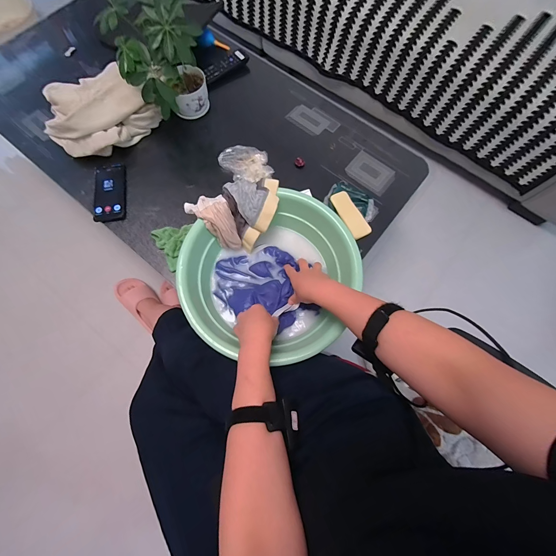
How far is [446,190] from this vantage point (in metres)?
1.35

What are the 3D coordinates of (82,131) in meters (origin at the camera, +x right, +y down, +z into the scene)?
(-0.481, -0.359, 0.654)

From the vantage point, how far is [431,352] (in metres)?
0.33

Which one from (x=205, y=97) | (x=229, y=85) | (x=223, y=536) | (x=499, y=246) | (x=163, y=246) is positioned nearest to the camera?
(x=223, y=536)

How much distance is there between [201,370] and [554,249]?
1.74 metres

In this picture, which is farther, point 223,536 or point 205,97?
point 205,97

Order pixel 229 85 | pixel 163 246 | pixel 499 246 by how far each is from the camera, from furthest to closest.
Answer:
1. pixel 499 246
2. pixel 229 85
3. pixel 163 246

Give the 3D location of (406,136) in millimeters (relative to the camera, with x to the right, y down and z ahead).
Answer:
(572, -636, 1232)

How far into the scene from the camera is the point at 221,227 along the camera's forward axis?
548 millimetres

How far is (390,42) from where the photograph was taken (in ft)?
3.19

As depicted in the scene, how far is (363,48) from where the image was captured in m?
1.03

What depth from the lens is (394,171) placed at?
0.73m

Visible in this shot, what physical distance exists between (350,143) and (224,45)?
18.92 inches

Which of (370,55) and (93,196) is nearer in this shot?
(93,196)

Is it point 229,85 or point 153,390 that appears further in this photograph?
point 229,85

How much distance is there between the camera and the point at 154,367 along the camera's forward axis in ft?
2.16

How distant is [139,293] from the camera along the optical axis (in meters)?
0.99

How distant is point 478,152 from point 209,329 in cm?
123.8

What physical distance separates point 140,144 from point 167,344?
0.55m

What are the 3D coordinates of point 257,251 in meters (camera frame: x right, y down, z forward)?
(-0.049, -0.061, 0.624)

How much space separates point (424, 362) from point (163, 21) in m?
0.73

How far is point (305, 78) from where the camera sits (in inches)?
49.48

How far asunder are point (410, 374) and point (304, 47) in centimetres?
136.7
